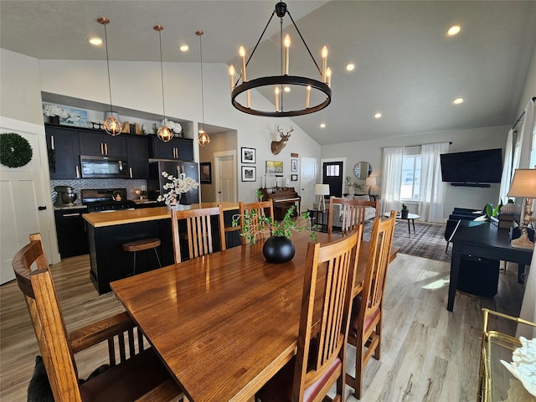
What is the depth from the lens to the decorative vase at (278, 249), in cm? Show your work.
Edge pixels: (262, 250), (295, 250)
True size parallel to the image plane: about 22.2 cm
Size in the image = 295 - 262 = 33 px
Focal length: about 230 px
Depth = focal length * true size / size in the image = 230 * 22.2 / 33 = 154.7 cm
